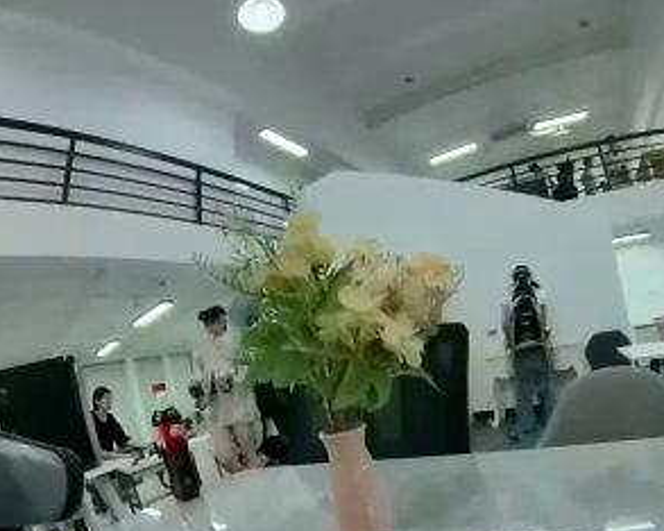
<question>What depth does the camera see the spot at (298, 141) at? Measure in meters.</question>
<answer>approx. 5.332 m</answer>
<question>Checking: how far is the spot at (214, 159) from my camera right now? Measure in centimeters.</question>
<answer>approx. 461.3 cm</answer>
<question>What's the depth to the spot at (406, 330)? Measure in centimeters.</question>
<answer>approx. 26.9 cm</answer>
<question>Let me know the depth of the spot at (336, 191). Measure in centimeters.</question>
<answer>approx. 447.6 cm</answer>
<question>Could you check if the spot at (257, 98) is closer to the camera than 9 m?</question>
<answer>yes</answer>
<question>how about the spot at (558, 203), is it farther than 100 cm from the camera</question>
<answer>yes</answer>
